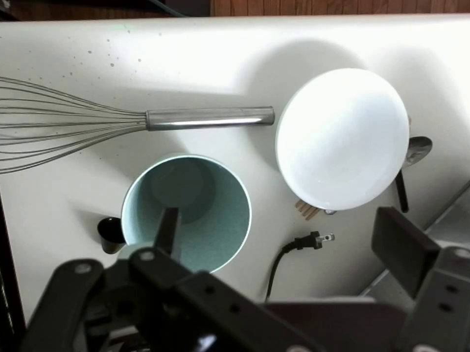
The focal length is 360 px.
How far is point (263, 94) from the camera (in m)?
0.359
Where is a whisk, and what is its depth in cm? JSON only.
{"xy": [157, 121], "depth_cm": 32.2}
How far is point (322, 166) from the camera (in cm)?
36.2
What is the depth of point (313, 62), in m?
0.360
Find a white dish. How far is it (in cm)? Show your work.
Pixel: (343, 139)
Edges: (291, 189), (393, 87)
Size in the image = √((393 - 291)² + (189 - 87)²) = 144 px
True size ≈ 13.7 cm
Depth = focal length × true size / size in the image = 360 × 13.7 / 144 = 34.2 cm
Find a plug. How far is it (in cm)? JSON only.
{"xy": [312, 240], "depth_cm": 39.7}
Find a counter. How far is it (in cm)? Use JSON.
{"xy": [209, 63], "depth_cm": 34.5}
